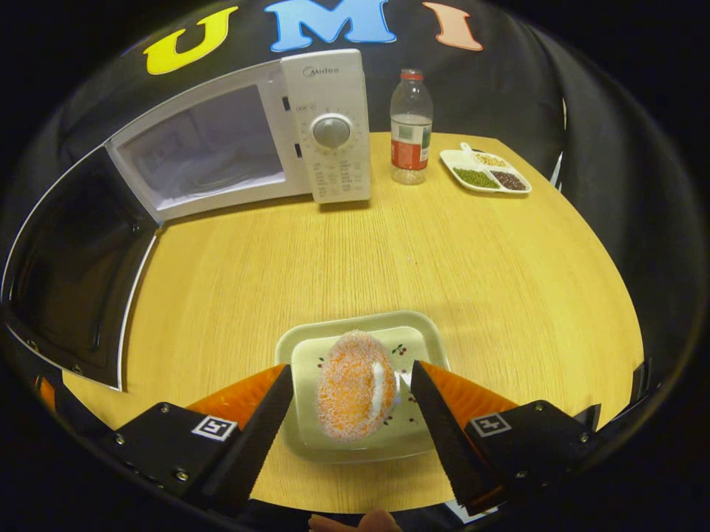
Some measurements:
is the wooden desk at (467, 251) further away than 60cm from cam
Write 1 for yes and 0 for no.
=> 0
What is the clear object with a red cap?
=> It is a plastic bottle.
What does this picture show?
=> A gripper with orange-lined fingers reaches toward a bread-like item on a pale green tray, on a wooden table that also holds an open microwave, a bottle and a divided dish.
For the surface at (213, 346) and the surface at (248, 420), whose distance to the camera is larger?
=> the surface at (213, 346)
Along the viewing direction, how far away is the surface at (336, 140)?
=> approximately 22.5cm
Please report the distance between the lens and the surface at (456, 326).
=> approximately 21.6cm
